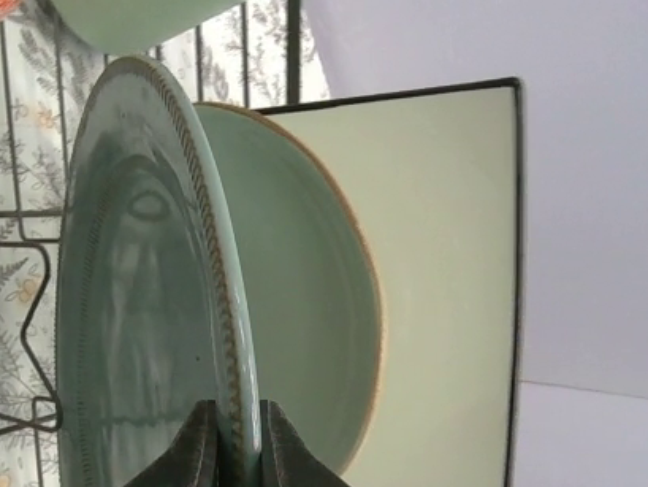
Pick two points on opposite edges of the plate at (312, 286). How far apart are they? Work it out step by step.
True size ≈ 13.3 cm
Edge pixels: (271, 121), (348, 464)
Apparent size = √((348 - 271)² + (464 - 121)²) = 352 px
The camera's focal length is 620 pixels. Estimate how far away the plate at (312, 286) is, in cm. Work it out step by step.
Depth = focal length × true size / apparent size = 620 × 13.3 / 352 = 23.4 cm
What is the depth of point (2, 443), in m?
0.341
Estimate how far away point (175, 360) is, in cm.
19.4
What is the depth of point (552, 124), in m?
0.496
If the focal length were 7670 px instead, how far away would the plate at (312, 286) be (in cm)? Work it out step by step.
Depth = focal length × true size / apparent size = 7670 × 13.3 / 352 = 289.8 cm
